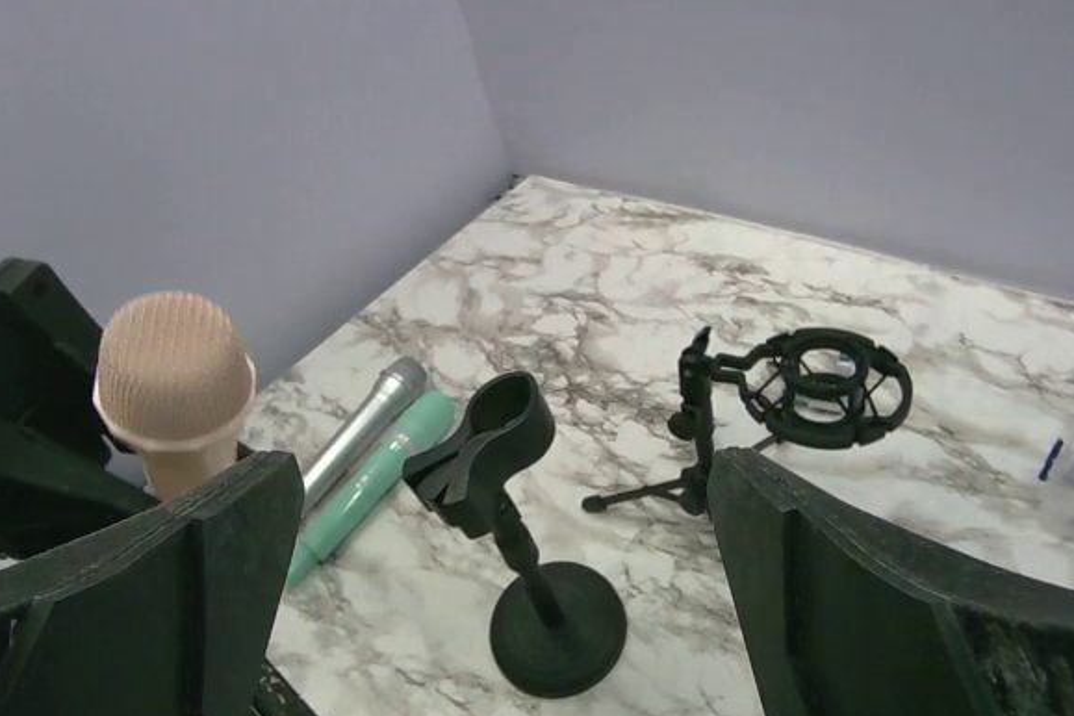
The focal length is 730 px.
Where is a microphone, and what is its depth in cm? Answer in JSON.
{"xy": [177, 375], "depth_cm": 21.7}
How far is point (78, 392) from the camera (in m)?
0.300
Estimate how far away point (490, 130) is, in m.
1.098
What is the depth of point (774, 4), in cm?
70.1
